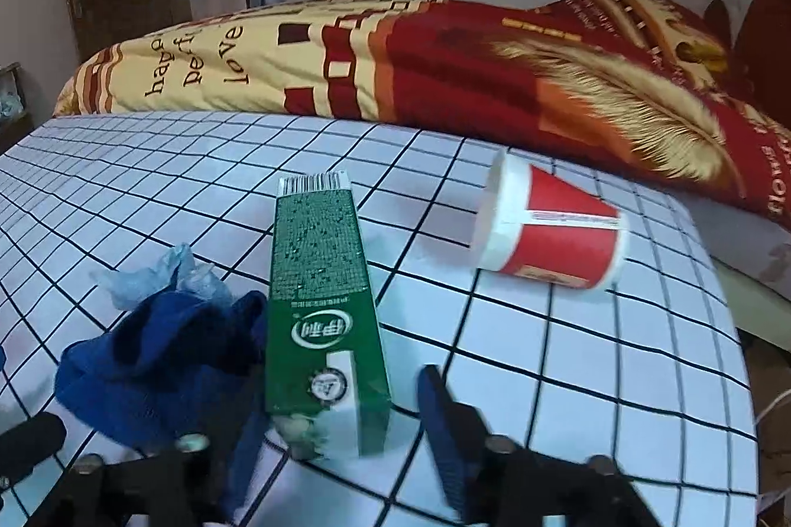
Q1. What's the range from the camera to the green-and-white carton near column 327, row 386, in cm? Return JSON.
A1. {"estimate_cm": 10.1}

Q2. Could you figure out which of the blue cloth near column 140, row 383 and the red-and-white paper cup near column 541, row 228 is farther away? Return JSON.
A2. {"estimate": "red-and-white paper cup"}

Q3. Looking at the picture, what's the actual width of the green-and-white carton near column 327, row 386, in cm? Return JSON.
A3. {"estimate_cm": 3.5}

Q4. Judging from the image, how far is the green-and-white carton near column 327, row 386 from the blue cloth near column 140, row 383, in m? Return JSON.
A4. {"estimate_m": 0.068}

